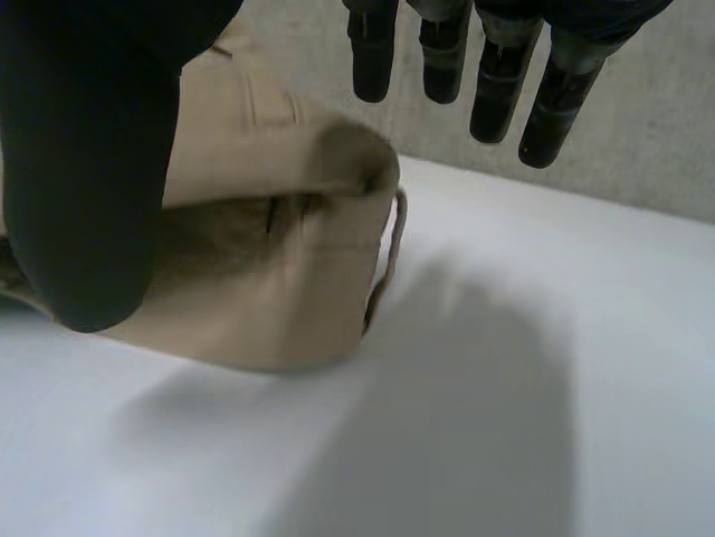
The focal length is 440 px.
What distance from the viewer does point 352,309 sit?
0.793 ft

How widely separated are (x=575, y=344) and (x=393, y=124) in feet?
1.263

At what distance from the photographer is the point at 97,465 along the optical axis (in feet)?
0.655

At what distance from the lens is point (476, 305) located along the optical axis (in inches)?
12.44

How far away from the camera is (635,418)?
0.787ft

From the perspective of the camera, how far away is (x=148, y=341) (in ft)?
0.840

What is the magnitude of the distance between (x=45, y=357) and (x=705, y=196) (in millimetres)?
588

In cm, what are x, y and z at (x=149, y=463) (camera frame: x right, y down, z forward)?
(-9.5, 9.2, 20.3)

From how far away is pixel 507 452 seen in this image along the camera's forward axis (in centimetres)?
22.1

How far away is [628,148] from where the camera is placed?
467 millimetres

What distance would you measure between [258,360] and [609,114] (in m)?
0.448

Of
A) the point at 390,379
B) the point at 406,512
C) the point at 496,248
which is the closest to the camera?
the point at 406,512

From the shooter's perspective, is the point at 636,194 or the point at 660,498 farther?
the point at 636,194

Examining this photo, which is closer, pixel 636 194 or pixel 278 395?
pixel 278 395

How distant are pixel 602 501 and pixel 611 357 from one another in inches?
4.22

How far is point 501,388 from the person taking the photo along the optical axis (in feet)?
0.839

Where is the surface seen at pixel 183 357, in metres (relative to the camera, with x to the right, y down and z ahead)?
(-0.098, 0.054, 0.255)

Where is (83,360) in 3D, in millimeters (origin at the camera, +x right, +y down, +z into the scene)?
(-152, 54, 245)

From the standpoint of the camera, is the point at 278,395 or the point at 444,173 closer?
the point at 278,395

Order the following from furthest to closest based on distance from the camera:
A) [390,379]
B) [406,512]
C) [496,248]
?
[496,248] → [390,379] → [406,512]

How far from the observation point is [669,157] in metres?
0.454

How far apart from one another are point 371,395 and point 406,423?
0.025m

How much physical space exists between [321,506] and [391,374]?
0.086 m
